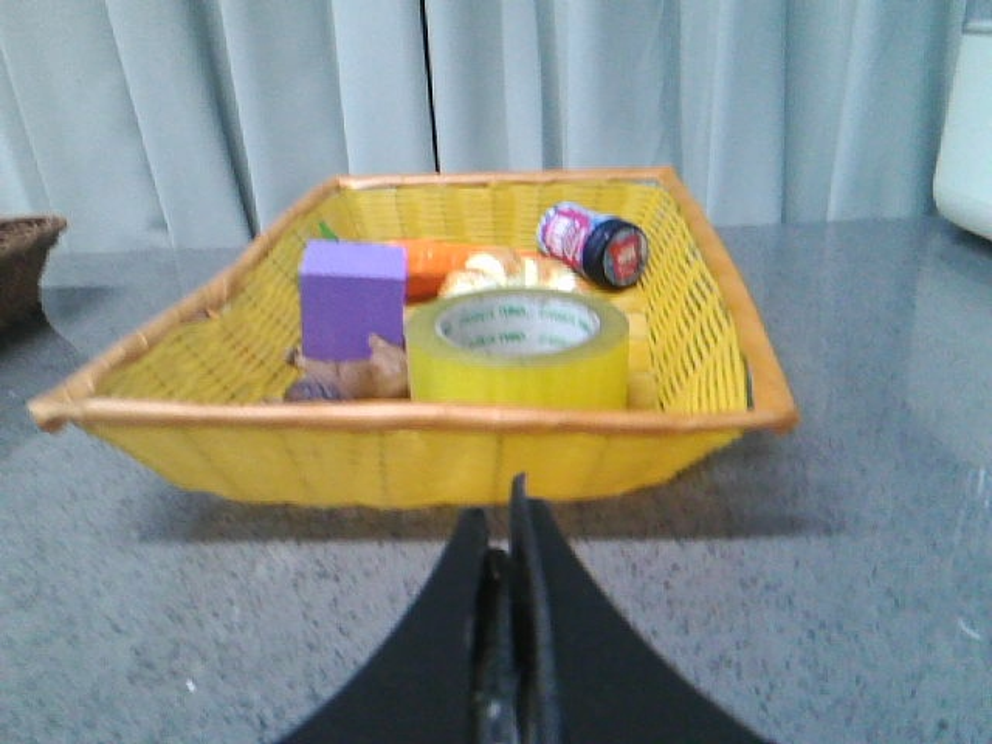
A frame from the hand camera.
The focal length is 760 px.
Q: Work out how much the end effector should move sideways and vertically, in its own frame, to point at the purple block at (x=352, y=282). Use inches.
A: 3.3 in to the left, 1.7 in down
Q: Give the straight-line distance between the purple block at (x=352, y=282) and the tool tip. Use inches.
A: ~13.3 in
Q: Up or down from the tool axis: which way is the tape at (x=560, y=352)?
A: down
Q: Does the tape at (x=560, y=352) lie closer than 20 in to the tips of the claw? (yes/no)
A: yes
